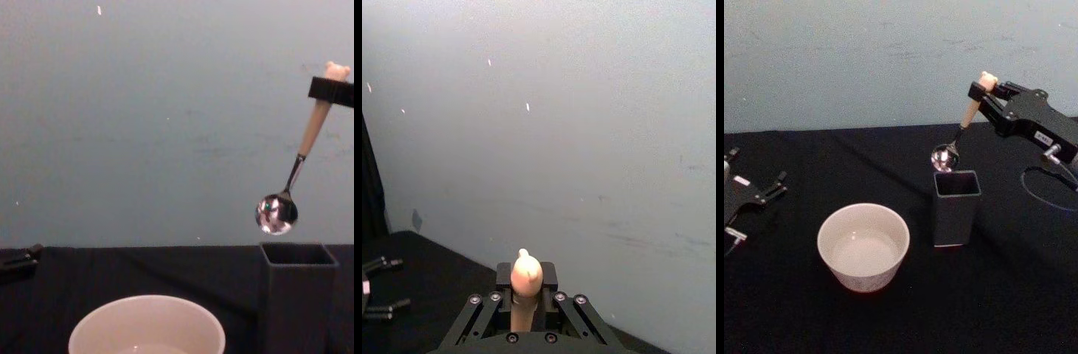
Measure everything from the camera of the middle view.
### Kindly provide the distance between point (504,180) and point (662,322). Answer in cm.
34.9 cm.

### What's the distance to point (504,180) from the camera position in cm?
58.4 cm.

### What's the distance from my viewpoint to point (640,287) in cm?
45.7 cm.

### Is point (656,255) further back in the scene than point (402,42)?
No.

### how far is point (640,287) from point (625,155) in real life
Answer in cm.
20.1 cm.

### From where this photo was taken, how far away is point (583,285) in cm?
52.5 cm.

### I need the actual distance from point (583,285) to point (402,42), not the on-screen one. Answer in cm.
66.8 cm.

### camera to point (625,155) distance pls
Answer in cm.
41.8 cm.

